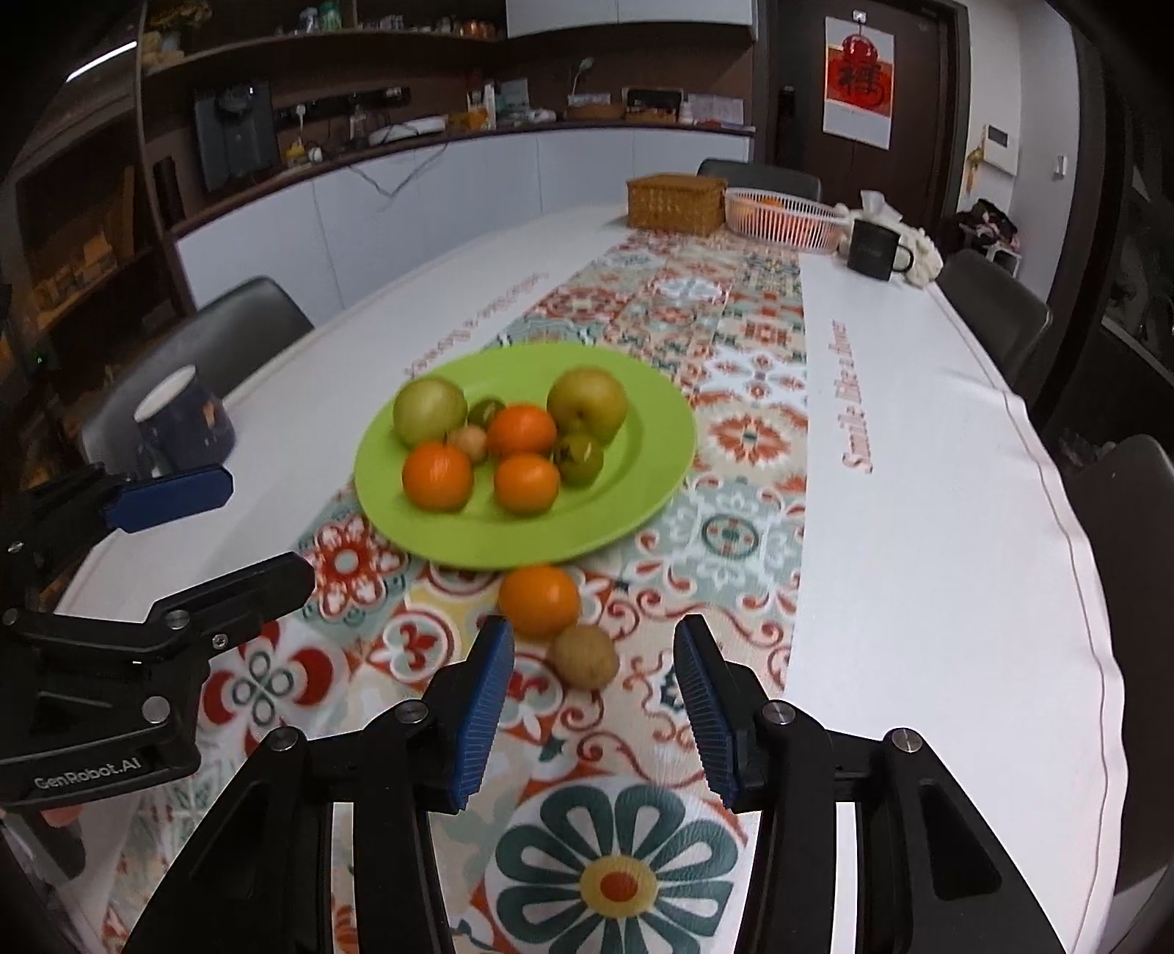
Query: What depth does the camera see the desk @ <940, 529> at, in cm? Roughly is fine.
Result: 23cm
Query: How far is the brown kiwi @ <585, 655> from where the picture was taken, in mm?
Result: 172mm
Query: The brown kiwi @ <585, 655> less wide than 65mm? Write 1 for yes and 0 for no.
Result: 1
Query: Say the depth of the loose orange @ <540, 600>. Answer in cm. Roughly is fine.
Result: 19cm
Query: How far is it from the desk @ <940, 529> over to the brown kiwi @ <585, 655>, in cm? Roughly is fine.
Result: 24cm
